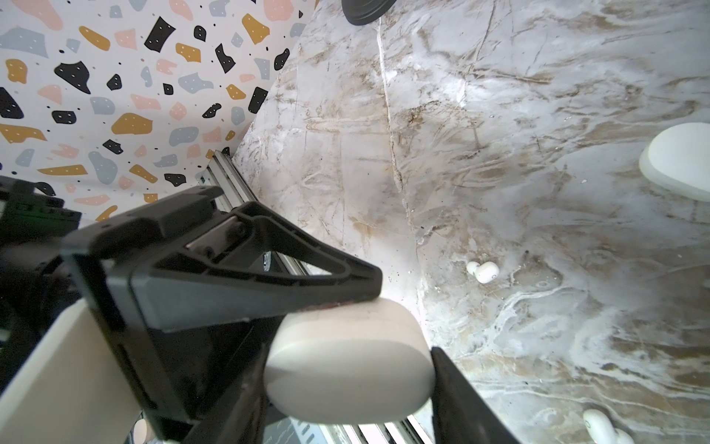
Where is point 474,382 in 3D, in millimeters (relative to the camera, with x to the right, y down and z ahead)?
(119, 144, 235)

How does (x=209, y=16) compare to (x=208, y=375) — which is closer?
(x=208, y=375)

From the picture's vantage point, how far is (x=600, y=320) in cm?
19.8

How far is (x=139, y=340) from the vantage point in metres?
0.088

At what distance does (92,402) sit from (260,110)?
0.523 m

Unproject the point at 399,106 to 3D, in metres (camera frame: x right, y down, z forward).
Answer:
(0.069, -0.144, 0.338)

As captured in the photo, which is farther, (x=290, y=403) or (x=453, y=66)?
(x=453, y=66)

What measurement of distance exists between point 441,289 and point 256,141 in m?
0.432

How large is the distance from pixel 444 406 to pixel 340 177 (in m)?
0.325

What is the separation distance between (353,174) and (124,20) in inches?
17.18

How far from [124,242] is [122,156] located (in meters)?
0.559

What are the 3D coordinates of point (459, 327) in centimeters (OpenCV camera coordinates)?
(11.1, 10.2, 25.0)

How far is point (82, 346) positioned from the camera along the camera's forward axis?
0.083 metres

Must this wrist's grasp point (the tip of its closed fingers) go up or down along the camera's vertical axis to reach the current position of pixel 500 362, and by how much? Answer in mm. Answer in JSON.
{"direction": "down", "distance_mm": 72}

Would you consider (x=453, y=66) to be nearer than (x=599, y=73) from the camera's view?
No

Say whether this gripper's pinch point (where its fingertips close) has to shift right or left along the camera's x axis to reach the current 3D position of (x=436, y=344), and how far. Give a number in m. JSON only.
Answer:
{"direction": "right", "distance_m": 0.093}

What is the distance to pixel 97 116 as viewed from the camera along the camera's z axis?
1.441 feet

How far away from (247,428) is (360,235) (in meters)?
0.277

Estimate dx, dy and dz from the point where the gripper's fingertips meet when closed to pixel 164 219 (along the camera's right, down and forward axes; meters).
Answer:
(-0.071, -0.050, 0.004)

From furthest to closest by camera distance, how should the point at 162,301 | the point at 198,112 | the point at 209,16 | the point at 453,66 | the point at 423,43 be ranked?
the point at 198,112
the point at 209,16
the point at 423,43
the point at 453,66
the point at 162,301

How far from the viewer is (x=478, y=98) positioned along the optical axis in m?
0.282

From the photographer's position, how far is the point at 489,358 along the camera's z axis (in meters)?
0.232

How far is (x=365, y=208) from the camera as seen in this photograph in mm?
337

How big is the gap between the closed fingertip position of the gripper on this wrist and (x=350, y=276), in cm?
3.0

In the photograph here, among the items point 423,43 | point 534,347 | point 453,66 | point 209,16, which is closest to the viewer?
point 534,347

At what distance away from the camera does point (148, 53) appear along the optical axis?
17.05 inches

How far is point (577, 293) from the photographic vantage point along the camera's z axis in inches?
8.18
